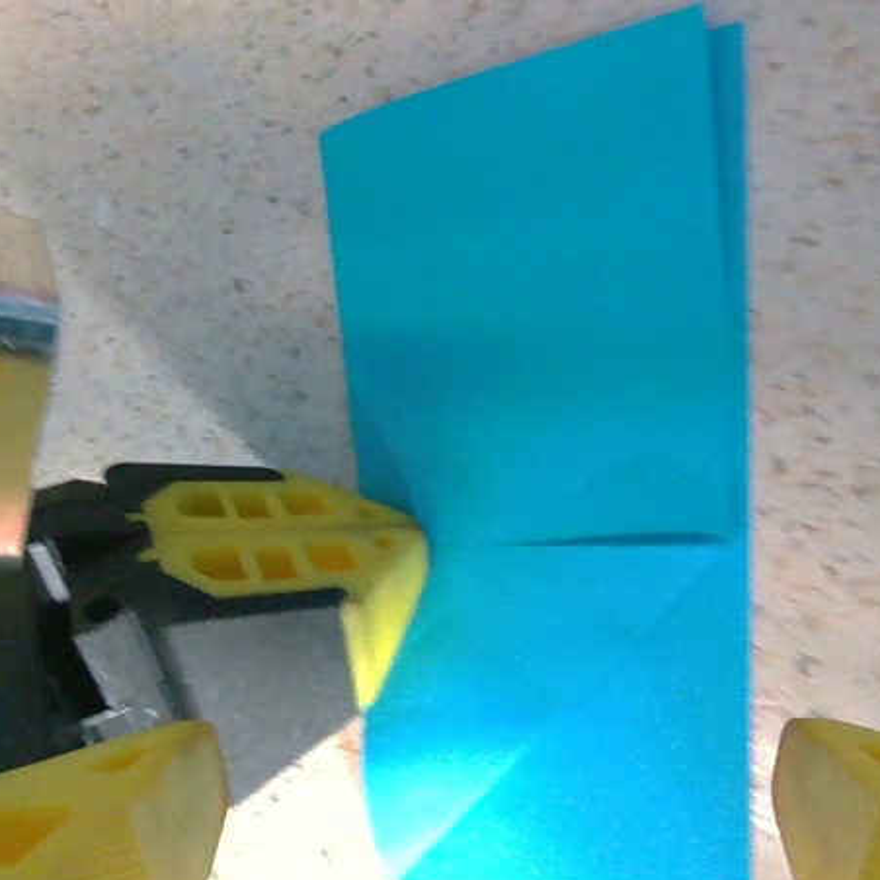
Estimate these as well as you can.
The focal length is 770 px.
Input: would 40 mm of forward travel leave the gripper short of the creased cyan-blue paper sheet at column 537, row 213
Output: Yes.
